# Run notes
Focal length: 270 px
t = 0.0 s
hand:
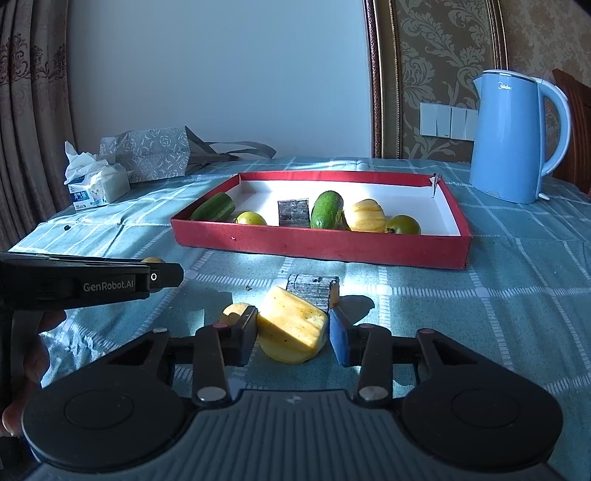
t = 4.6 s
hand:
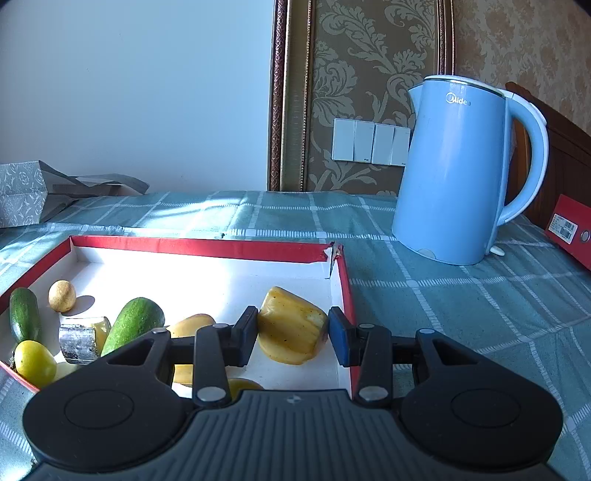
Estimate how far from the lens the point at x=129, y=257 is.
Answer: 26.0 centimeters
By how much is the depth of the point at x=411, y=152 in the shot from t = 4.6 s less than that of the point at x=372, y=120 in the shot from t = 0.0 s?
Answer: 30.9 centimeters
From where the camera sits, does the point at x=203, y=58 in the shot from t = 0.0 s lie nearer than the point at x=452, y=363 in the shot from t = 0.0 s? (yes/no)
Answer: no
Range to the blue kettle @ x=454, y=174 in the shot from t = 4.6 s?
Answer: 27.9 centimeters
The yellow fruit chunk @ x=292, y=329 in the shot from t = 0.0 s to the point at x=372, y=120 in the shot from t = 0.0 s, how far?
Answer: 65.4 centimeters
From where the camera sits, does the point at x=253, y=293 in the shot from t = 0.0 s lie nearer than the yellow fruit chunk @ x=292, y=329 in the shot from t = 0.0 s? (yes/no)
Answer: no
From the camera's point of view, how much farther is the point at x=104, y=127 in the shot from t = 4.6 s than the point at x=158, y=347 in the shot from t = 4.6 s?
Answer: 46.4 centimeters
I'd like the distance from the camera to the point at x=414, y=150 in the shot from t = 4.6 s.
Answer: 32.1 centimeters
